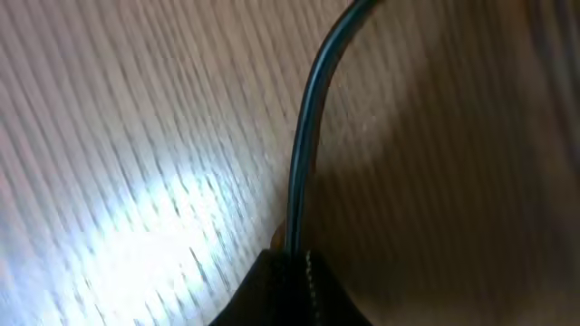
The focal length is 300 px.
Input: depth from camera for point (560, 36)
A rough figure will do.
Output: Point (560, 36) sits about 9 centimeters away.
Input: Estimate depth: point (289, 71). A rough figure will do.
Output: Looks like 9 centimeters.
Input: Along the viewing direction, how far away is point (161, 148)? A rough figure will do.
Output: Close to 9 centimeters.
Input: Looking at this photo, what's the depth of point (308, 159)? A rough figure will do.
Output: It's roughly 9 centimeters from the lens.
